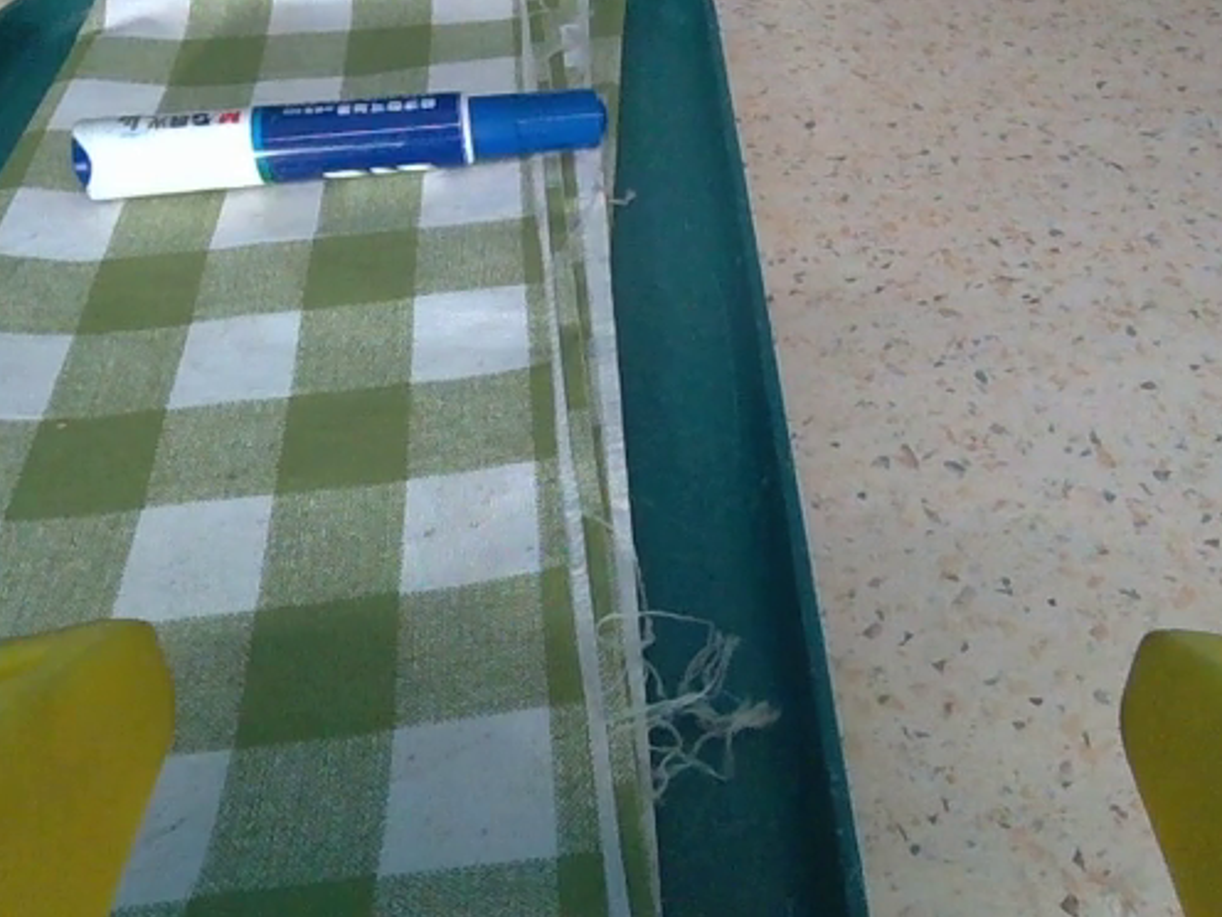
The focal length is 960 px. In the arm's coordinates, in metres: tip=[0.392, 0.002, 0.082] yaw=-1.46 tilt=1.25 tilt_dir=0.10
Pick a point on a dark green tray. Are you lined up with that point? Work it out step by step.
Dark green tray: at (757, 846)
Spot straight below the gripper: (637, 863)
Gap right in the image ≈ 0.018 m
Gap up in the image ≈ 0.005 m
Image right, in the arm's axes = (cos(yaw), sin(yaw)) = (cos(-1.46), sin(-1.46)) = (0.111, -0.994)
Image up, in the arm's axes = (-sin(yaw), cos(yaw)) = (0.994, 0.111)
Move = gap right * image right + gap up * image up = 0.018 * (0.111, -0.994) + 0.005 * (0.994, 0.111) = (0.007, -0.017) m
New position = tip + move = (0.392, 0.002) + (0.007, -0.017) = (0.399, -0.015) m
Distance to move = sqrt(0.007^2 + (-0.017)^2) = 0.018 m
Lined up (within 0.02 m)? 0.018 < 0.02, so yes
